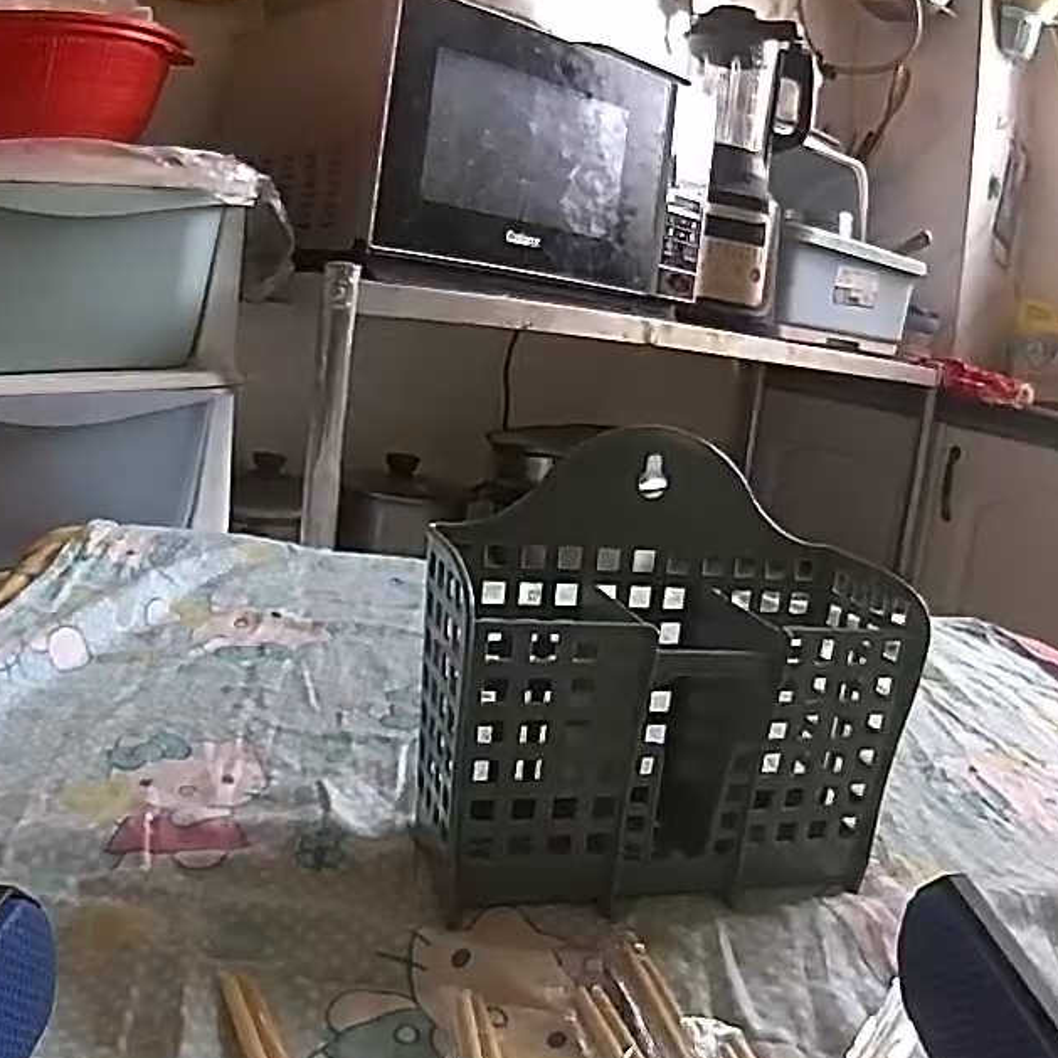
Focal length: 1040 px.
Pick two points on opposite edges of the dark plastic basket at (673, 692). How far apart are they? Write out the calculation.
Actual size ~ 17.3 cm
Edge pixels: (672, 431), (672, 892)
Size in pixels = 892 - 431 = 461 px
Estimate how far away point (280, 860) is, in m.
0.36
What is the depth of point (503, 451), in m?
1.18
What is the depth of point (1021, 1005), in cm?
7.9
